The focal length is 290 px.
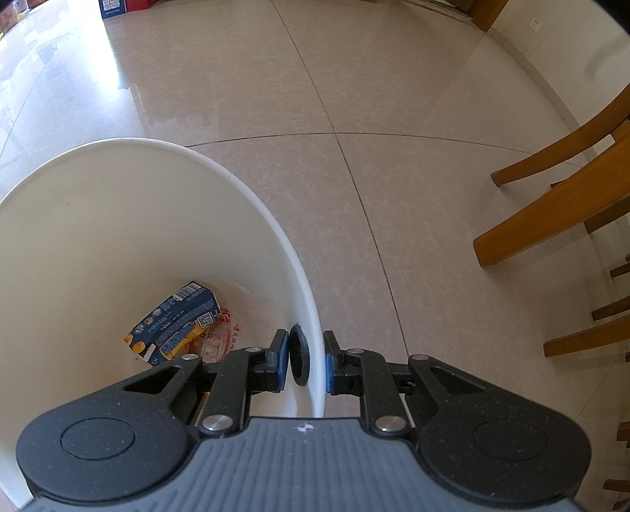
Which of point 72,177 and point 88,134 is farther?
point 88,134

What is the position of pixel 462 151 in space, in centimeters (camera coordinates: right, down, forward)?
(35.6, -26.6, 56.2)

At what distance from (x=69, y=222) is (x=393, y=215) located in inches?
17.28

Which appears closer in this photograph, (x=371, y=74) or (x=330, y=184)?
(x=330, y=184)

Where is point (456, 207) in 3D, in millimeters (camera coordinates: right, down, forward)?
(286, -116, 499)

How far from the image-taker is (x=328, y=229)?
0.428 meters

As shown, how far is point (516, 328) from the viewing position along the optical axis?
1.471 ft

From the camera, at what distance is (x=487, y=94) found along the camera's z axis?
71.8 cm

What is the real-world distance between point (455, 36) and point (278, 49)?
96.6 cm

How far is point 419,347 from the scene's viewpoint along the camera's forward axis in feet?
1.307

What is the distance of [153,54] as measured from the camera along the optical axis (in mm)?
502

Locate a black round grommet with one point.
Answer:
(299,360)

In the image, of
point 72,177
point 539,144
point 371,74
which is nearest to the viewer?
point 72,177

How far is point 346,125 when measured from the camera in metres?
0.507

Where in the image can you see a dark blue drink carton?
(175, 321)

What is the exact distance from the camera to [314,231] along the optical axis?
423 mm

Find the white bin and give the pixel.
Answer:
(117, 236)

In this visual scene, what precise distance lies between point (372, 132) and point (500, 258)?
0.336 m

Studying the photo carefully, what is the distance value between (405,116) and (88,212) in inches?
24.35

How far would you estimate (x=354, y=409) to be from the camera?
351 mm
